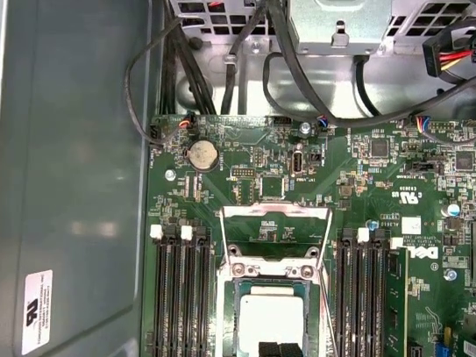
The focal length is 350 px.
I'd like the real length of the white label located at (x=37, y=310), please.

Around 30 millimeters.

